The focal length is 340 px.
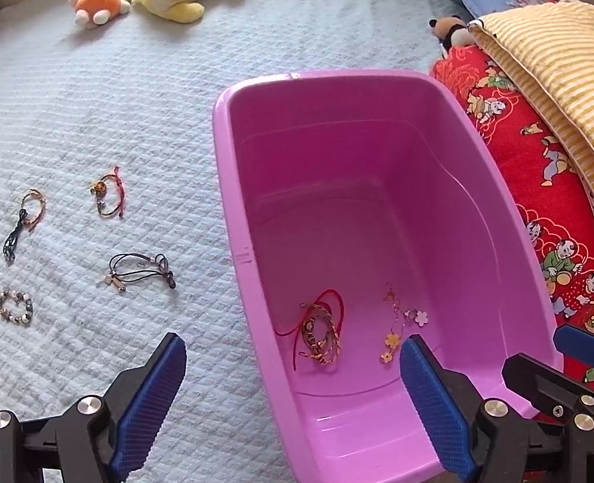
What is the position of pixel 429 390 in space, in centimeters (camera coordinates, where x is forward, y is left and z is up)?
(9.2, -4.1, -4.6)

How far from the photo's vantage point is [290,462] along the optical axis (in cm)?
18.3

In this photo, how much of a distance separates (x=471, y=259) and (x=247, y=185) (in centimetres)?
27.2

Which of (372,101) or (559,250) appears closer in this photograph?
(559,250)

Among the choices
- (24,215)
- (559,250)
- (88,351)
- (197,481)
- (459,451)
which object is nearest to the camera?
(459,451)

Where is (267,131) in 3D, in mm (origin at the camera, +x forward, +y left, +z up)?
(340, 30, 115)

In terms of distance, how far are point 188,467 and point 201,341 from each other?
0.522ft

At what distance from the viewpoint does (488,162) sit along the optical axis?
287 mm

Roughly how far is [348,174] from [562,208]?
0.285 metres

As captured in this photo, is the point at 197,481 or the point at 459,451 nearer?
the point at 459,451

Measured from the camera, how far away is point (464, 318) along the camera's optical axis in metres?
0.356

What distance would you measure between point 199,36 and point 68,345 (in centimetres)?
58.3

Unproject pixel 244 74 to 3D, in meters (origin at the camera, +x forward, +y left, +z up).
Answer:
(0.530, 0.090, 0.289)

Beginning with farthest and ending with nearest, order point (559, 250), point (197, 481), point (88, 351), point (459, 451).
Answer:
point (88, 351), point (197, 481), point (559, 250), point (459, 451)

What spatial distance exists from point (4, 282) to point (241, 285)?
428mm

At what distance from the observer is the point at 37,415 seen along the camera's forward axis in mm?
309

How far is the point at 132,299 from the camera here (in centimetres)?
38.5

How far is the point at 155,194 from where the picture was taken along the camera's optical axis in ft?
1.431

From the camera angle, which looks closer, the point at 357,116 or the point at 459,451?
the point at 459,451

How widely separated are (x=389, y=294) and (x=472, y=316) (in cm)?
11.5

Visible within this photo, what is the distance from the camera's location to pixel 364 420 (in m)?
0.346

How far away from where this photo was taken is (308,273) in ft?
1.374

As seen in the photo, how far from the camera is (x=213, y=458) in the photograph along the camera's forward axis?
329 millimetres
